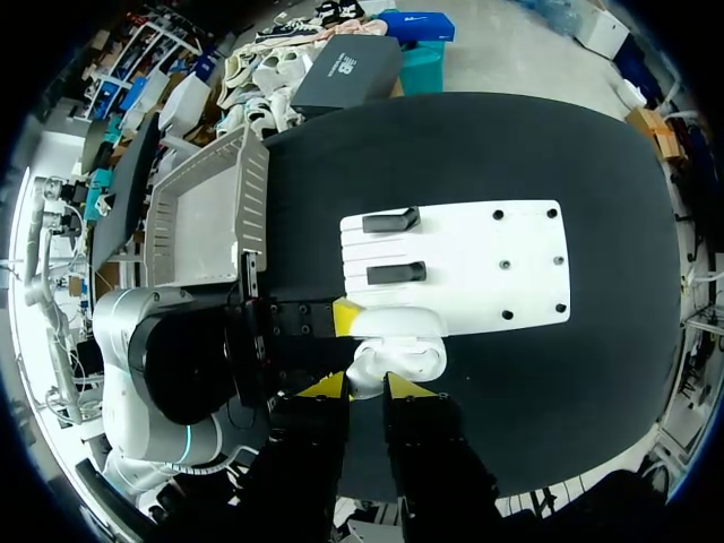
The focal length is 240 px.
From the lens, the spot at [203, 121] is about 96.9 centimeters away.
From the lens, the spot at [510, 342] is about 25.9 centimeters away.
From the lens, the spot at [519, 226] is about 24.4 centimeters away.
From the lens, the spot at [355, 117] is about 30.4 centimeters away.
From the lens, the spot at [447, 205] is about 26.9 centimeters away.
